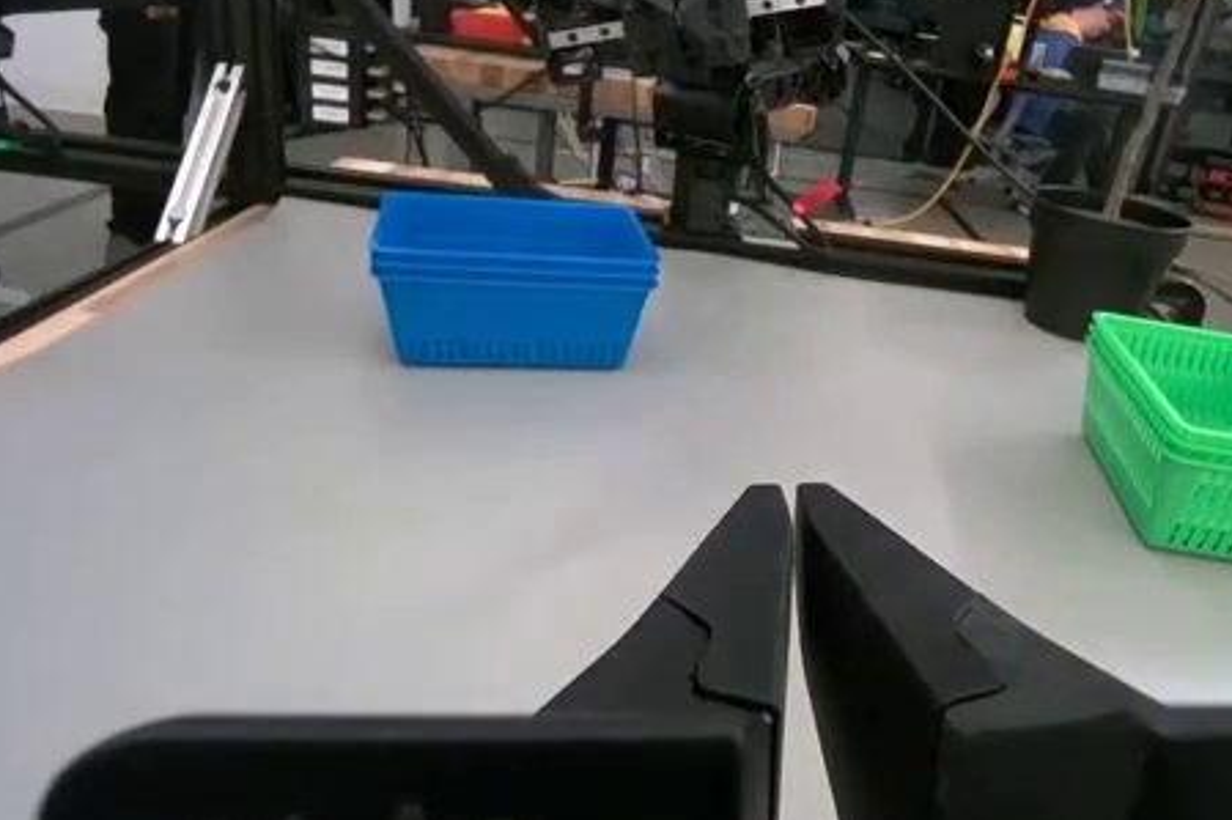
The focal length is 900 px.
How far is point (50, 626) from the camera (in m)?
0.293
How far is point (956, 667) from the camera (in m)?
0.063
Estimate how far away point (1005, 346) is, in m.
0.653
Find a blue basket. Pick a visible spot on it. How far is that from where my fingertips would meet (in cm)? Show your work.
Where the fingertips would meet: at (812, 534), depth ≈ 10.9 cm
Blue basket: at (519, 275), depth ≈ 47.5 cm
Forward = object depth − fingertip depth = 47.5 − 10.9 = 36.6 cm
Right of the fingertips ≈ -12.0 cm
Down from the fingertips ≈ -7.5 cm
Total distance = √(forward² + right² + down²) = √(36.6² + (-12.0)² + (-7.5)²) = 39.2 cm
